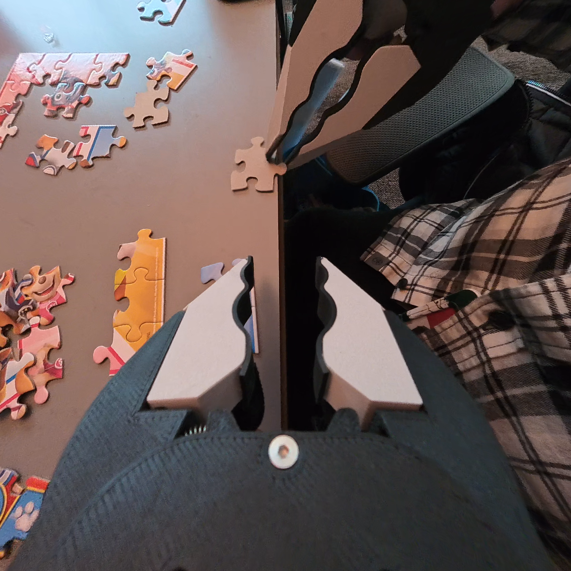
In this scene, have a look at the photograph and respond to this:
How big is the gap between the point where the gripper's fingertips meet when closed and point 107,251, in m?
0.15

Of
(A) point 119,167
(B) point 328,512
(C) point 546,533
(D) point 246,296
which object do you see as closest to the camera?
(B) point 328,512

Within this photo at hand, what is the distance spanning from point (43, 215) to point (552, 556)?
44.4 centimetres

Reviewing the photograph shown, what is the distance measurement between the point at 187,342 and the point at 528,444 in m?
0.20

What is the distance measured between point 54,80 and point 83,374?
0.960 feet

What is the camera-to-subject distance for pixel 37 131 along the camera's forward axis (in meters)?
0.23

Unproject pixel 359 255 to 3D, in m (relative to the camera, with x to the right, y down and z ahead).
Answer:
(0.090, -0.036, 0.291)

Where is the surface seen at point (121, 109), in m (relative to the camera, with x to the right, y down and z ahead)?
(-0.152, -0.163, 0.222)

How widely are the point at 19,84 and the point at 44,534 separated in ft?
1.30

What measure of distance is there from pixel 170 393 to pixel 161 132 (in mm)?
233

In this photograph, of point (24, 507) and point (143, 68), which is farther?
point (143, 68)

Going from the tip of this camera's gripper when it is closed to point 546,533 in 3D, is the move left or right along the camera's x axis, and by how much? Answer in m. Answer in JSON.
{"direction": "right", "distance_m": 0.161}

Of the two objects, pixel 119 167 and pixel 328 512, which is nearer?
pixel 328 512

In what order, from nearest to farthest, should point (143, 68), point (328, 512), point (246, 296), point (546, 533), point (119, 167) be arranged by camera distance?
point (328, 512)
point (246, 296)
point (546, 533)
point (119, 167)
point (143, 68)

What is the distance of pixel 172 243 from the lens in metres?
0.18

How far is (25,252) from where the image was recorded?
19.9cm

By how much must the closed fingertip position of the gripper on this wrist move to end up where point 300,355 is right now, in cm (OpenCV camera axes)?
(1.8, 9.7, 12.6)

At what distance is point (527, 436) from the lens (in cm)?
14.0

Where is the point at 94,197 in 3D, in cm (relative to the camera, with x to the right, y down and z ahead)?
(-16.3, -7.5, 20.4)

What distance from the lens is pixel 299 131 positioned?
0.633 ft

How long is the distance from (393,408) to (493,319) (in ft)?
0.45

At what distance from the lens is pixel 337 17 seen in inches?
5.01

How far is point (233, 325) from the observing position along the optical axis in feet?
0.28

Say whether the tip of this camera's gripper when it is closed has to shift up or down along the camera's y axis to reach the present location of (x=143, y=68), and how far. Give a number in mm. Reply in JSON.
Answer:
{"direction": "up", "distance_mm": 193}

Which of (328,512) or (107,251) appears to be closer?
(328,512)

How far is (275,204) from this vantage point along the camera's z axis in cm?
18.3

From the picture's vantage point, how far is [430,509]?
0.04 metres
